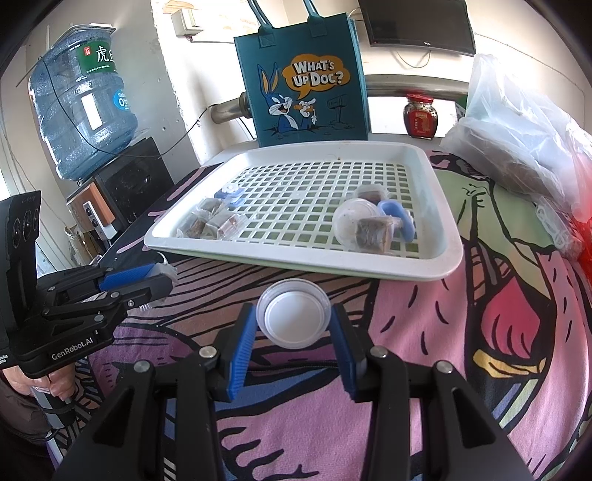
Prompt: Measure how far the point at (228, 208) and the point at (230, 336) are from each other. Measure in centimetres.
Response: 19.5

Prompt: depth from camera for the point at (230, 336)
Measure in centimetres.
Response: 8.9

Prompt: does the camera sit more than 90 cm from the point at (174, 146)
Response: No

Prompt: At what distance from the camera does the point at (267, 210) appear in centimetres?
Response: 25.3

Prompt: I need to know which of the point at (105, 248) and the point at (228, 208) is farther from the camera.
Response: point at (105, 248)

